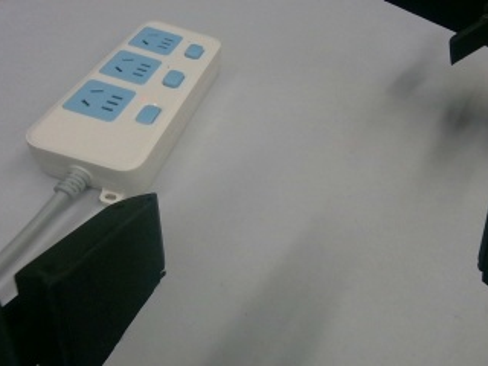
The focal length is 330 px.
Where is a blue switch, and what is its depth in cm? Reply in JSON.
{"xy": [148, 112], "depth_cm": 22.2}
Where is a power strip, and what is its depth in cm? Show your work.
Location: (107, 133)
Endpoints: (85, 78), (179, 135)
Size in pixels = √((179 − 85)² + (135 − 78)²) = 110 px
Physical size ≈ 7.3 cm
Depth = focal length × physical size ÷ size in pixels = 330 × 7.3 ÷ 110 = 21.9 cm
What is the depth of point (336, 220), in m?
0.24
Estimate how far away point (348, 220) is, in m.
0.24
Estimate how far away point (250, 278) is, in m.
0.20
